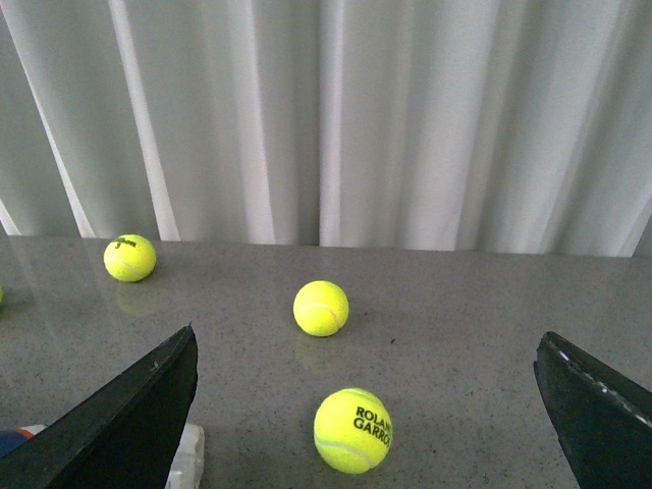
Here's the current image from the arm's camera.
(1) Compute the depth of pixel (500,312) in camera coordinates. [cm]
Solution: It's about 56.0 cm away.
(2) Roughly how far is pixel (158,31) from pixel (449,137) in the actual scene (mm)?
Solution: Best guess: 435 mm.
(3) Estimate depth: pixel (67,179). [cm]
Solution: Maybe 65.3 cm.
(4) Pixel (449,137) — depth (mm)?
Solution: Looks like 608 mm.
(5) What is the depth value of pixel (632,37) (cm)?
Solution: Estimated at 54.0 cm.
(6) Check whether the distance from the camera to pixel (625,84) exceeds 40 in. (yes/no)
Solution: no
